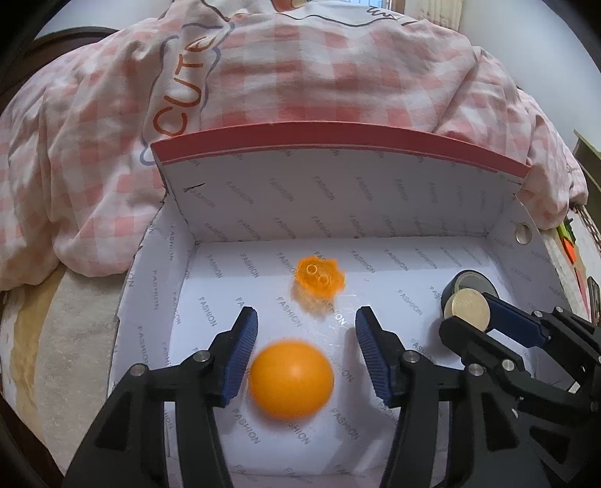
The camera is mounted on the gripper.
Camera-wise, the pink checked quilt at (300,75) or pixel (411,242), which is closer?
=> pink checked quilt at (300,75)
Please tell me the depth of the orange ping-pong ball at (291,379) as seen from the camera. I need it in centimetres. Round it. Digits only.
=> 8
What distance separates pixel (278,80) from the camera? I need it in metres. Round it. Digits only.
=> 0.11
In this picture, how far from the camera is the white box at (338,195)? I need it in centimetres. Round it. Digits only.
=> 14
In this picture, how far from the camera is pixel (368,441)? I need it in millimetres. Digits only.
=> 88
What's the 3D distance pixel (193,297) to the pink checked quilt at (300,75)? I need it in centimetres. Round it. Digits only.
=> 16
